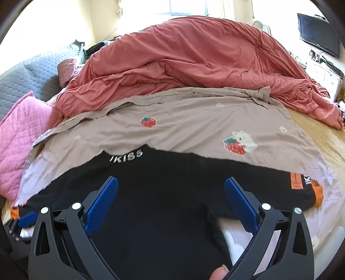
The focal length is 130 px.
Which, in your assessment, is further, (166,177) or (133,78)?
(133,78)

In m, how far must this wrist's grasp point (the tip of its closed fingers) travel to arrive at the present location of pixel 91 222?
0.087

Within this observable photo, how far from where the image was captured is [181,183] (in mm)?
273

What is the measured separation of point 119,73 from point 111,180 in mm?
591

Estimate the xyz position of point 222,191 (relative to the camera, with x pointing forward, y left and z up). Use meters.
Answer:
(0.246, -0.105, -0.103)

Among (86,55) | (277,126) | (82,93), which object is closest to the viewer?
(277,126)

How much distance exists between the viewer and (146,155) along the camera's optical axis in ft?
1.125

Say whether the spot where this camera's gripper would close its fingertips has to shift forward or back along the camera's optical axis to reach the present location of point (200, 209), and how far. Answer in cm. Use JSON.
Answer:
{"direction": "forward", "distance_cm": 9.4}

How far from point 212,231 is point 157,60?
0.636m

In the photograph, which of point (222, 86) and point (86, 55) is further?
point (86, 55)

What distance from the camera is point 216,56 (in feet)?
1.772

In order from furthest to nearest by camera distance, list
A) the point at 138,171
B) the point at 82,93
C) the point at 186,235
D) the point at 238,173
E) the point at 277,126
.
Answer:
the point at 82,93, the point at 277,126, the point at 138,171, the point at 238,173, the point at 186,235

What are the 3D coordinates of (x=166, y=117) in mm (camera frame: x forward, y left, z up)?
(449, 17, 82)

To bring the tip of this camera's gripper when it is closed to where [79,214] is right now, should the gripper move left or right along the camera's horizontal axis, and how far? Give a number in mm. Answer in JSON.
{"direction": "left", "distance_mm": 57}

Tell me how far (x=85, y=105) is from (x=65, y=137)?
0.592 ft

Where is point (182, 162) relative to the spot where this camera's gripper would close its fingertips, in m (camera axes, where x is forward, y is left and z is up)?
(0.183, -0.026, -0.012)

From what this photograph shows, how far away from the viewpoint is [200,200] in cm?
23.6

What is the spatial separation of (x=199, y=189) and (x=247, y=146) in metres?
0.185

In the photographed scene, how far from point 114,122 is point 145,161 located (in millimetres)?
250

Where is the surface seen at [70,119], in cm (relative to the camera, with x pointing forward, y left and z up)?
(48.8, 47.5, 10.7)

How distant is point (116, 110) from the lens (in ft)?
1.738

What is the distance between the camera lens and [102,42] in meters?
1.197

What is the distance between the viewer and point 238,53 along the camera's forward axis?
1.725ft

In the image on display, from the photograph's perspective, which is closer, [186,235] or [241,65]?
[186,235]

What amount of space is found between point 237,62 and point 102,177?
0.775 metres

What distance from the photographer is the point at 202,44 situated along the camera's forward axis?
1.662 feet

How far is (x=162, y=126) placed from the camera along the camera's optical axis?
42.1 cm
